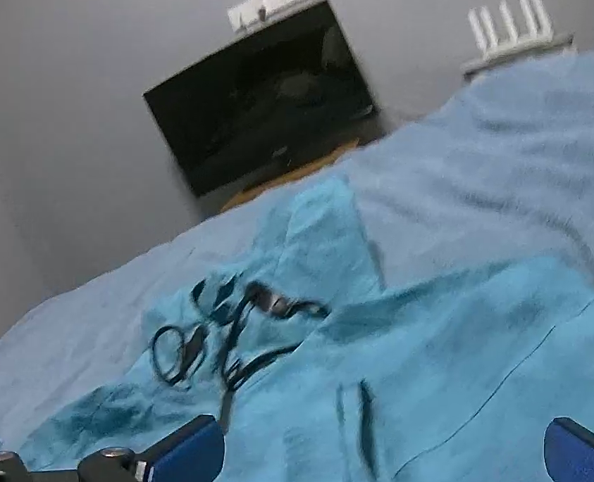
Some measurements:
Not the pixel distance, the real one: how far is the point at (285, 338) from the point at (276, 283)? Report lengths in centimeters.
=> ~6.1 cm
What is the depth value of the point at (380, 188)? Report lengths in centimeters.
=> That's 75.4 cm.
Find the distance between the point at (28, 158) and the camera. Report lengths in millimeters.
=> Its depth is about 2453 mm.
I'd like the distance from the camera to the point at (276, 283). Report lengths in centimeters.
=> Close to 50.8 cm.
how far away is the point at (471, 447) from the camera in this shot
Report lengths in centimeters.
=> It's 25.2 cm away.
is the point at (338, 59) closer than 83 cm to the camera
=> No
